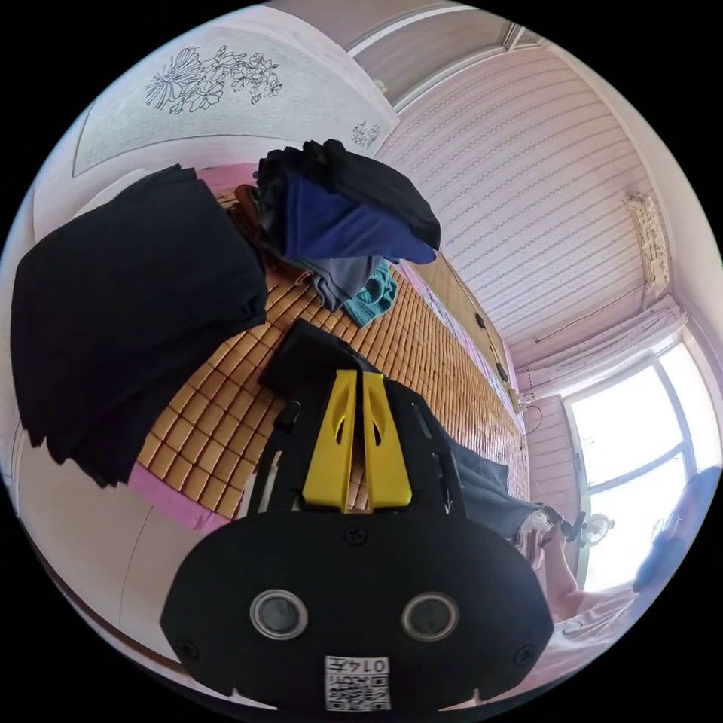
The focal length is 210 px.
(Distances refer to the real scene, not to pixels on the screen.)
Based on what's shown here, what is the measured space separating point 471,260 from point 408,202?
1756 millimetres

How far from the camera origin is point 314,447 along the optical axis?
0.075 meters

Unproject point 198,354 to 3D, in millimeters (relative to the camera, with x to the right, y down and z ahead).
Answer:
(-165, -15, 172)

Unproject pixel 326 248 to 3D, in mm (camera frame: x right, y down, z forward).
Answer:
(-59, -182, 289)

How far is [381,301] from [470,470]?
573 millimetres

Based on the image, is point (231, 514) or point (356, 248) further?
point (356, 248)

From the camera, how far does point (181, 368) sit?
0.156m

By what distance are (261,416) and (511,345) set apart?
281.5 centimetres

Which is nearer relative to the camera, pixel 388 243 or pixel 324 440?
pixel 324 440

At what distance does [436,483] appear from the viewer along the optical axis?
0.064 meters

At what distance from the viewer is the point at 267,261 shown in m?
0.337

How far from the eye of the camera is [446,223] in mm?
1423

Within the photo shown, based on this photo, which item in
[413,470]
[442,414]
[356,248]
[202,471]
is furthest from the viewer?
[442,414]

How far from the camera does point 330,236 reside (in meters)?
0.275

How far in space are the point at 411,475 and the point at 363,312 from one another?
45.3cm

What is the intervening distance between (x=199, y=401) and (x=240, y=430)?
0.227 feet

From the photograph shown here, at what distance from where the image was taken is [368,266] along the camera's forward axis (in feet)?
1.237

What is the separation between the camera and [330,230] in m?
0.268

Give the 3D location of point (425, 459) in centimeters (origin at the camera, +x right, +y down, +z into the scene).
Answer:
(2.2, 3.3, 7.2)

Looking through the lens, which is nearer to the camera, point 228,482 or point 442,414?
point 228,482

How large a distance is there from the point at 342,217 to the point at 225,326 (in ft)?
0.723

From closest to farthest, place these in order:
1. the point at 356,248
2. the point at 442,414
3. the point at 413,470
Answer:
the point at 413,470
the point at 356,248
the point at 442,414

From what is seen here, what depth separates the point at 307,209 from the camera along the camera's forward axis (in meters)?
0.240
